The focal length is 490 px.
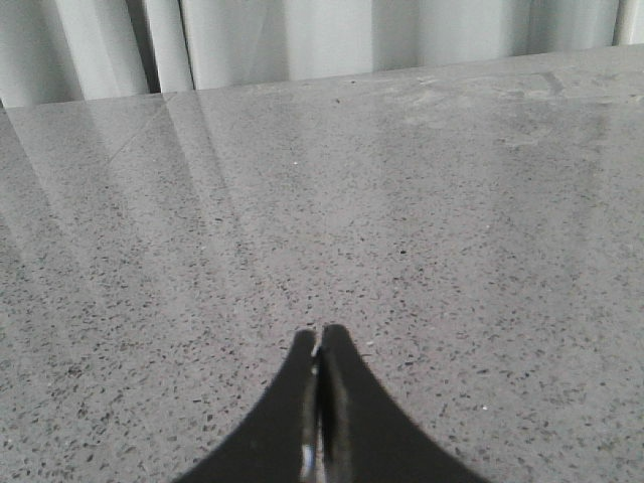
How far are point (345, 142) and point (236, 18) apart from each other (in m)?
0.280

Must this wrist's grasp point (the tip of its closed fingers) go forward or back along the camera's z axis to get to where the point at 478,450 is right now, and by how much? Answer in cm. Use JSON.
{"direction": "forward", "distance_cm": 5.1}

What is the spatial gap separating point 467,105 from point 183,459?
1.349ft

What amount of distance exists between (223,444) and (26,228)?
1.095ft

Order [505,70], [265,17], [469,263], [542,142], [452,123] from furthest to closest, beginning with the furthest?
[265,17]
[505,70]
[452,123]
[542,142]
[469,263]

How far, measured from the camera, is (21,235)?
1.102 ft

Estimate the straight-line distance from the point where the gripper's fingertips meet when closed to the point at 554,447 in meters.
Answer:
0.099

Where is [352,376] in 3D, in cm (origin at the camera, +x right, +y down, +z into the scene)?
(0.6, 2.6, 8.9)

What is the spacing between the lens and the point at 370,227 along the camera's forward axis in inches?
11.77

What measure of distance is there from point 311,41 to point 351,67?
6.0cm

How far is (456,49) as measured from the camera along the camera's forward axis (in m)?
0.634

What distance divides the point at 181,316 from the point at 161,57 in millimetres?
475

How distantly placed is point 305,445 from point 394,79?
0.566 metres

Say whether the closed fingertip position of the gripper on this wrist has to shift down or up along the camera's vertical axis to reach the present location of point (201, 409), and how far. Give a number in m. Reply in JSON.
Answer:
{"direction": "down", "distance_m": 0.038}

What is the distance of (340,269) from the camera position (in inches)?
10.43

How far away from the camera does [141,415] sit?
0.639 ft

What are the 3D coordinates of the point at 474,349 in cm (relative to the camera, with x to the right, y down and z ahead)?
(6.5, 5.0, 20.6)

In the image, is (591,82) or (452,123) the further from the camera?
(591,82)

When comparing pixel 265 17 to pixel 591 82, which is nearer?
pixel 591 82

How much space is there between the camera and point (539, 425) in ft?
0.569

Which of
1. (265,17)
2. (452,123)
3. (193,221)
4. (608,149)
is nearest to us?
(193,221)

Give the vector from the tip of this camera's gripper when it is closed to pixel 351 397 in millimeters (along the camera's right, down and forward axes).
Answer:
(2, -4, -34)

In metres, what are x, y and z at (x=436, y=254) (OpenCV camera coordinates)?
(0.064, 0.013, 0.268)

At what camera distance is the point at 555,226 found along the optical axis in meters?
0.279

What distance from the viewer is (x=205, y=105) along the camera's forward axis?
0.575 meters

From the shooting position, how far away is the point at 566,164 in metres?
0.346
